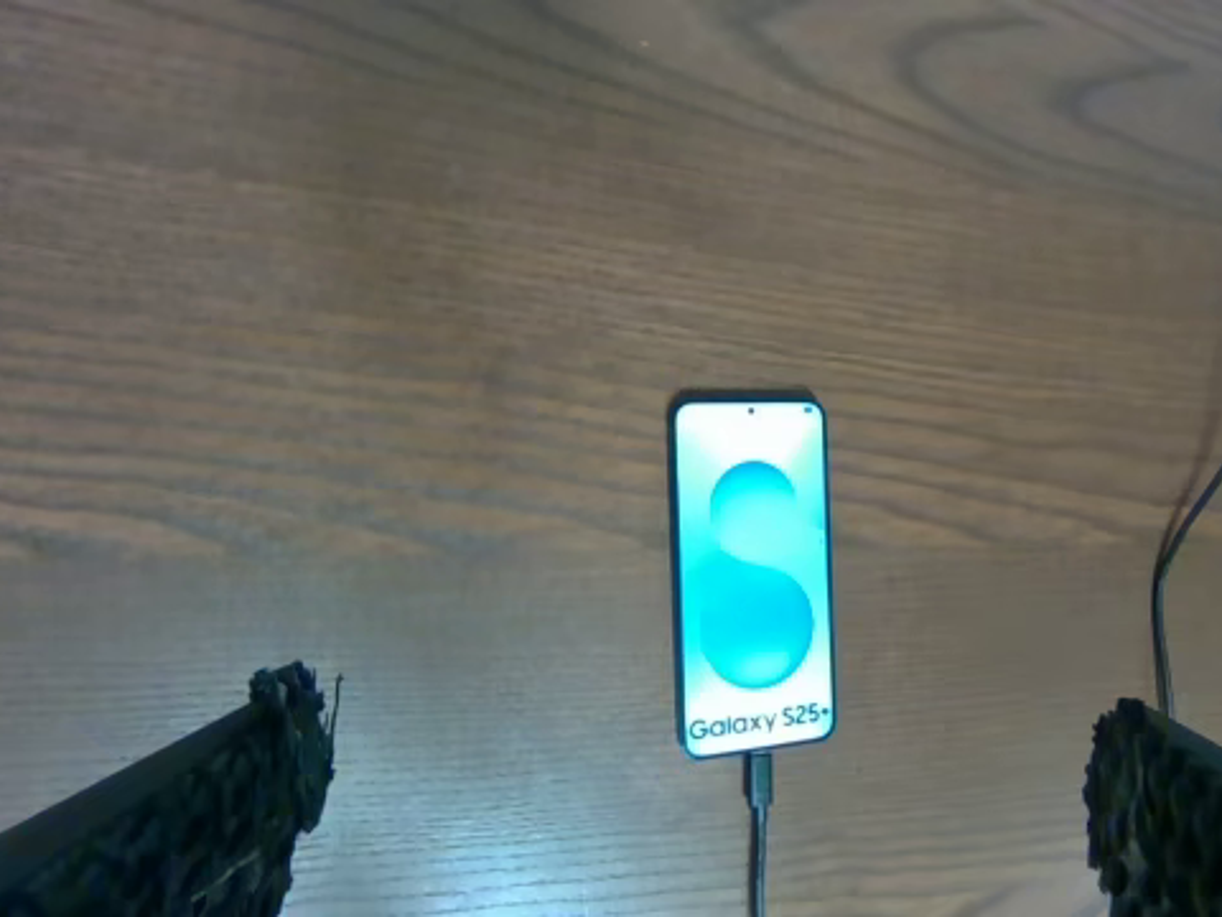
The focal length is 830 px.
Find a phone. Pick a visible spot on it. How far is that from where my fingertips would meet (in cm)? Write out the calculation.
Where the fingertips would meet: at (698, 752), depth: about 9.5 cm
Phone: at (754, 622), depth: about 37.1 cm
Ahead = object depth - fingertip depth = 37.1 - 9.5 = 27.6 cm
Right of the fingertips: about 2.3 cm
Down from the fingertips: about 3.9 cm
Total distance = sqrt(ahead^2 + right^2 + down^2) = sqrt(27.6^2 + 2.3^2 + 3.9^2) = 28.0 cm
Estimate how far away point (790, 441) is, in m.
0.380
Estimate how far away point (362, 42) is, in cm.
32.8
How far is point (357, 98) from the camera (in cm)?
32.7
